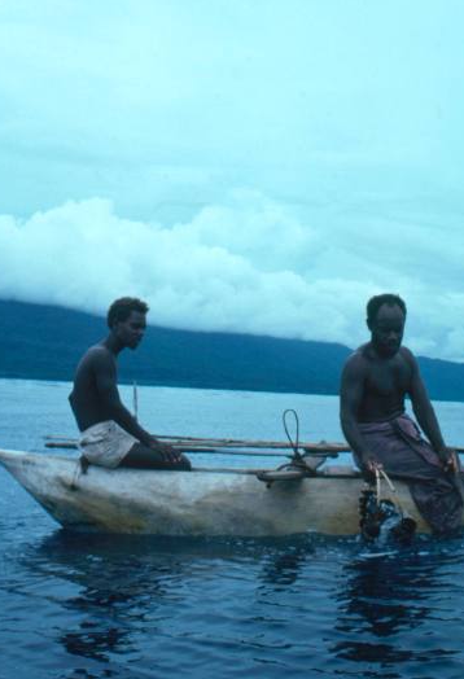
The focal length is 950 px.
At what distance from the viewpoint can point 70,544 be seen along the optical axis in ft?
29.7

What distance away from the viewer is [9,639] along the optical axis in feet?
19.7

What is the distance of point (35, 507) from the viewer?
42.0ft

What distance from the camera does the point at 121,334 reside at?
335 inches

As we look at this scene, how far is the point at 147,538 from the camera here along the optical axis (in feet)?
28.7

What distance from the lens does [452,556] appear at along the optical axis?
838 cm

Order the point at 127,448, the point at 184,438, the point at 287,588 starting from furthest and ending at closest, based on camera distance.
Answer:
1. the point at 184,438
2. the point at 127,448
3. the point at 287,588

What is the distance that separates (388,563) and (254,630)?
7.27 feet

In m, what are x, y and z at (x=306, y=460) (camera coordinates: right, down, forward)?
(0.69, 1.12, 8.84)

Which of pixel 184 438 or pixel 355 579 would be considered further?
pixel 184 438

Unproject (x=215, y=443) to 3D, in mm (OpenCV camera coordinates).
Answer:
(-166, 1067, 9812)

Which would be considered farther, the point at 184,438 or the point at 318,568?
the point at 184,438

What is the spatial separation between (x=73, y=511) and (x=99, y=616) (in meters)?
2.51

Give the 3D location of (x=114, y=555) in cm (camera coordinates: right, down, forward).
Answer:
(-103, 189, 842)

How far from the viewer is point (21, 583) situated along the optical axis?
24.9 ft

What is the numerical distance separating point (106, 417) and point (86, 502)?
83 centimetres

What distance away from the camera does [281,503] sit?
8.54 metres

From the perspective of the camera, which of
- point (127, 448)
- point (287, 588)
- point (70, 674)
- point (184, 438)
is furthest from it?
point (184, 438)

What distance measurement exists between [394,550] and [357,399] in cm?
135

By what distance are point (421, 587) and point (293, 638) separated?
1736 mm

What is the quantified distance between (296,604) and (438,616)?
100cm

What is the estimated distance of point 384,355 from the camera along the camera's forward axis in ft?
27.9

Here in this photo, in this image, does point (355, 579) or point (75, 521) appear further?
point (75, 521)
